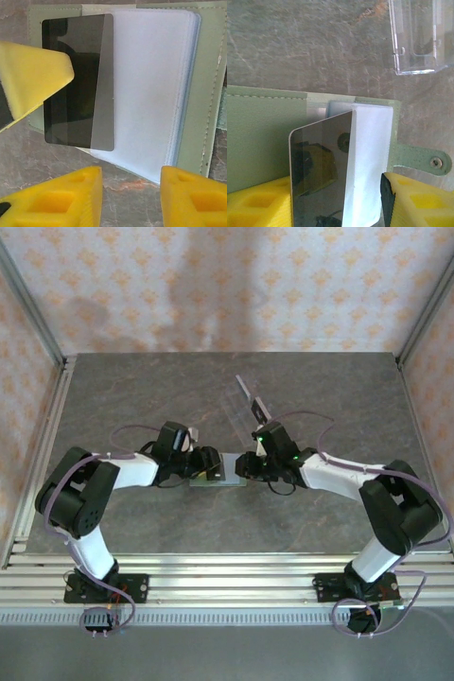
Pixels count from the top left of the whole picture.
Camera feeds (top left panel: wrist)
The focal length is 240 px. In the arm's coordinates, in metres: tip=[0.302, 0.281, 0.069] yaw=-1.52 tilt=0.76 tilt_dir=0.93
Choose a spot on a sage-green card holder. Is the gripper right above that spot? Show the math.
Sage-green card holder: pixel (211, 77)
Spot straight below the gripper: (184, 150)
Gap right in the image ≈ 0.015 m
Gap up in the image ≈ 0.040 m
Image right, in the arm's axes = (cos(yaw), sin(yaw)) = (cos(-1.52), sin(-1.52)) = (0.051, -0.999)
Image up, in the arm's axes = (-sin(yaw), cos(yaw)) = (0.999, 0.051)
Move = gap right · image right + gap up · image up = 0.015 · (0.051, -0.999) + 0.040 · (0.999, 0.051) = (0.041, -0.013) m
Target = tip + move = (0.302, 0.281) + (0.041, -0.013) = (0.343, 0.268) m
Length of the move = √(0.041² + (-0.013)²) = 0.043 m
Lined up (within 0.02 m)? 0.043 ≥ 0.02, so no
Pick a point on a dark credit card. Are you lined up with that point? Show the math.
Dark credit card: pixel (78, 89)
Spot straight below the gripper: (184, 150)
Gap right in the image ≈ -0.071 m
Gap up in the image ≈ 0.034 m
Image right, in the arm's axes = (cos(yaw), sin(yaw)) = (cos(-1.52), sin(-1.52)) = (0.051, -0.999)
Image up, in the arm's axes = (-sin(yaw), cos(yaw)) = (0.999, 0.051)
Move = gap right · image right + gap up · image up = -0.071 · (0.051, -0.999) + 0.034 · (0.999, 0.051) = (0.030, 0.073) m
Target = tip + move = (0.302, 0.281) + (0.030, 0.073) = (0.332, 0.354) m
Length of the move = √(0.030² + 0.073²) = 0.079 m
Lined up (within 0.02 m)? 0.079 ≥ 0.02, so no
